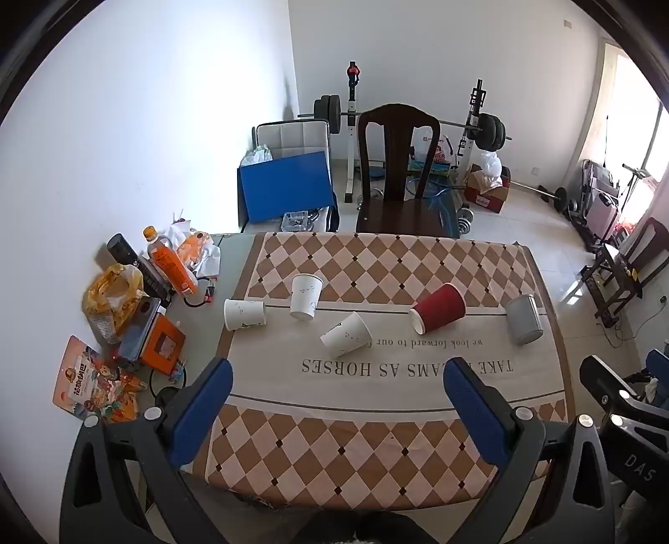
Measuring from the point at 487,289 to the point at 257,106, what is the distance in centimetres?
144.3

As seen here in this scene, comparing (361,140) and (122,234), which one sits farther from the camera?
(361,140)

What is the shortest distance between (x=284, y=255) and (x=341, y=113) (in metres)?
1.586

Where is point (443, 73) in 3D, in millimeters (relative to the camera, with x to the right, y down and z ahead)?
(893, -1743, 1464)

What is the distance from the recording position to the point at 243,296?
0.633 meters

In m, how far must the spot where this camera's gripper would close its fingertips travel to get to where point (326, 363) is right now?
0.416

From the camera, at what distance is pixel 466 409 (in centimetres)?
8.4

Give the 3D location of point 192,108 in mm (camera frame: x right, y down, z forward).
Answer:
(-505, -613, 638)

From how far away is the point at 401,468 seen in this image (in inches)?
15.08

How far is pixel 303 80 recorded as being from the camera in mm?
1705

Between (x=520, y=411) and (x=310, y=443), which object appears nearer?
(x=520, y=411)

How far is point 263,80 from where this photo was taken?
114.2 centimetres

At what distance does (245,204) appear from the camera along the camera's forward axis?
1236mm

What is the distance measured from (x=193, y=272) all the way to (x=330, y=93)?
2.021 m

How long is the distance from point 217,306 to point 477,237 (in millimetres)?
1836

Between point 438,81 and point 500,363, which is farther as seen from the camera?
point 438,81

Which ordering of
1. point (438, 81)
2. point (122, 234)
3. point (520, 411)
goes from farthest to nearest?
point (438, 81) > point (122, 234) > point (520, 411)

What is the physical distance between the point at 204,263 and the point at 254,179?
0.625 meters

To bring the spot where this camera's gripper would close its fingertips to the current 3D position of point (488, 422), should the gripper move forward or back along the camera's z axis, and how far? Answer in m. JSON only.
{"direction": "back", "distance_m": 0.062}

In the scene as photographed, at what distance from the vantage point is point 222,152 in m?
0.931

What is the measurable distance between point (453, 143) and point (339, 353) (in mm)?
2322

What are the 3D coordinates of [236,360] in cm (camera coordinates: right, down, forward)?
(-22.5, 17.4, 53.1)

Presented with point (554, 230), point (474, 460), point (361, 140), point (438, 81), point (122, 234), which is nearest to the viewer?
point (474, 460)

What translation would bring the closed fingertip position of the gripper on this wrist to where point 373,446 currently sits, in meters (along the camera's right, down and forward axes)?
(0.071, 0.276, 0.285)

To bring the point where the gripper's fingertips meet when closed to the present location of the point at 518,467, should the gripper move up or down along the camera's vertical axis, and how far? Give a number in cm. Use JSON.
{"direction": "down", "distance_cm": 1.7}

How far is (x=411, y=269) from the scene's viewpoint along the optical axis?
2.166 ft

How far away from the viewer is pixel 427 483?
35.6 cm
